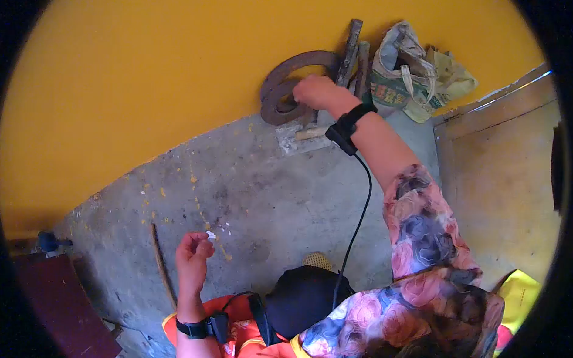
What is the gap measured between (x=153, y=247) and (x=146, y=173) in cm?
26.3

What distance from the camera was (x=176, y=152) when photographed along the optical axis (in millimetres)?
543

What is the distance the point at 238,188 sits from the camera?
0.568 m

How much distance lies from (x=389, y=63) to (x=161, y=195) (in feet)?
2.708

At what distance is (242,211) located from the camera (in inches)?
22.18

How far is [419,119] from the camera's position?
65.2 cm

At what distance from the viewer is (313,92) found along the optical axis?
1.095ft

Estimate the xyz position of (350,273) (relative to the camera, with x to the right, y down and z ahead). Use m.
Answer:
(0.244, 0.362, 0.613)

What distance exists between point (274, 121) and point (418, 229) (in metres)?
0.487

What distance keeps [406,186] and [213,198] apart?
52.1 cm

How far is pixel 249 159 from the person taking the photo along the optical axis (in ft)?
1.891

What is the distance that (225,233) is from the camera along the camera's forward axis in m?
0.552

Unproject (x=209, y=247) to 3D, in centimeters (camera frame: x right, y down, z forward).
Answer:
(-14.9, 13.5, 32.4)

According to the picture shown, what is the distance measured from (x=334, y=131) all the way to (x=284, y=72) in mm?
197

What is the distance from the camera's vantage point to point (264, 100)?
1.499 feet

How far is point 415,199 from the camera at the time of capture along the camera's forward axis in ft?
0.616

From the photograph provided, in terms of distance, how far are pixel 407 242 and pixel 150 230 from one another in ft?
2.332

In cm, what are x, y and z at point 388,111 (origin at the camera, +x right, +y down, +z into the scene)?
(35.6, -22.7, 54.5)
